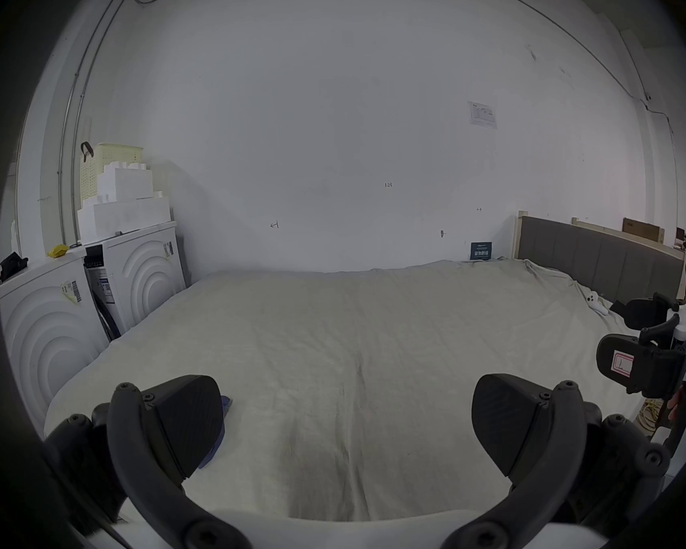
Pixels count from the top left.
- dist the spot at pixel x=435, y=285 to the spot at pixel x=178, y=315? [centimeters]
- 107.6 cm
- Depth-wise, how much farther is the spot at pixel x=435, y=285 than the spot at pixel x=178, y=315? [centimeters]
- 24.1 cm
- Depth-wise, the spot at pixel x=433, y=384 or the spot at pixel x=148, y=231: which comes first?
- The spot at pixel x=433, y=384
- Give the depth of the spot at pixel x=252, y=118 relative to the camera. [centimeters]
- 102.5 cm
